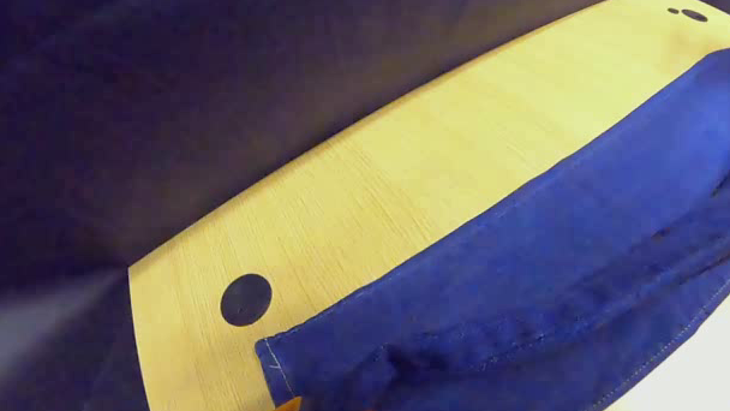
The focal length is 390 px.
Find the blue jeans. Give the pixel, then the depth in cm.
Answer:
(564, 267), 24.9 cm

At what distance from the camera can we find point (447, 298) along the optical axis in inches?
10.40

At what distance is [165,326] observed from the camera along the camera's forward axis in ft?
1.082

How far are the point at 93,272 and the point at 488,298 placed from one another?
1.271 feet

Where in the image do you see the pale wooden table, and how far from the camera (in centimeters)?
[398, 182], 36.0 centimeters

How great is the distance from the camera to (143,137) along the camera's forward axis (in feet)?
0.806

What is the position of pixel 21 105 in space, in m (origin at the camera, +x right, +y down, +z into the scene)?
(-0.204, -0.075, 0.154)

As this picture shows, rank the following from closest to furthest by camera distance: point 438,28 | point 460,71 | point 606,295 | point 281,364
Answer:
1. point 606,295
2. point 281,364
3. point 438,28
4. point 460,71

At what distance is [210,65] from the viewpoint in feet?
0.756

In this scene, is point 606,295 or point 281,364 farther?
point 281,364

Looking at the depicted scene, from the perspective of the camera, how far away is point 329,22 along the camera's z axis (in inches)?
10.07

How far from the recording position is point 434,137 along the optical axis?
38.0cm

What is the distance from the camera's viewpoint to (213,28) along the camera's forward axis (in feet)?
0.677

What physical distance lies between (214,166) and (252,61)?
0.123 m

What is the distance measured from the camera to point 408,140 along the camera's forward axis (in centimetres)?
38.8

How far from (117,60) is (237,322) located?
257mm

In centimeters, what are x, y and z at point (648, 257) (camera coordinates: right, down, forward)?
(21.3, 3.9, 22.6)

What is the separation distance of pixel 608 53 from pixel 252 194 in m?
0.487

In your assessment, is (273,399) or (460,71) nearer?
(273,399)
